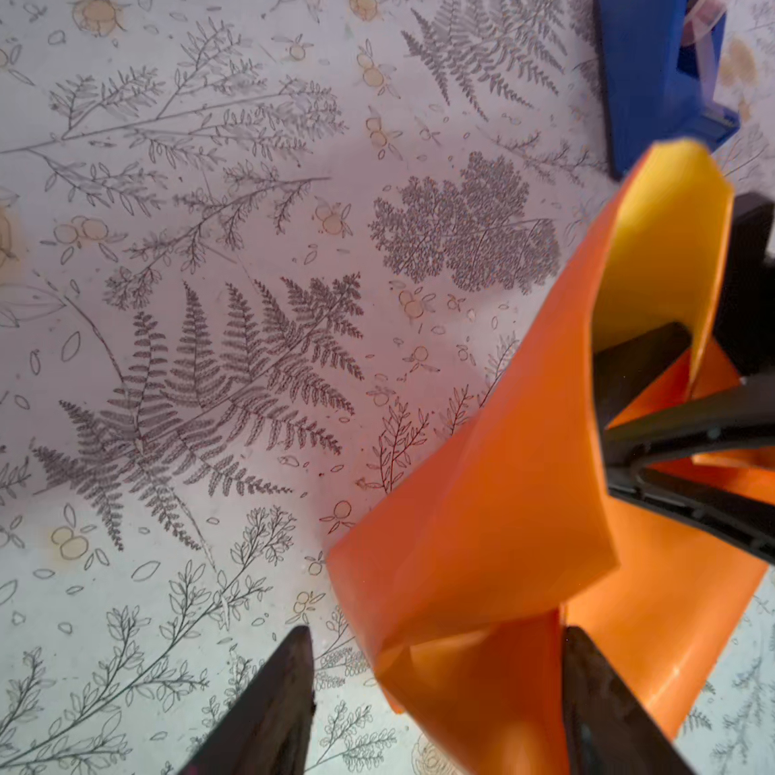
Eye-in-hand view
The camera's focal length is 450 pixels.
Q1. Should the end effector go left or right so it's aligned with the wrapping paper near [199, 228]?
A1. left

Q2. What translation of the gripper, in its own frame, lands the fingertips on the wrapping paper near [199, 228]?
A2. 4.4 inches to the left; 2.1 inches up; 6.1 inches forward

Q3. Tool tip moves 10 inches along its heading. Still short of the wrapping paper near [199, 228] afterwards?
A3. no

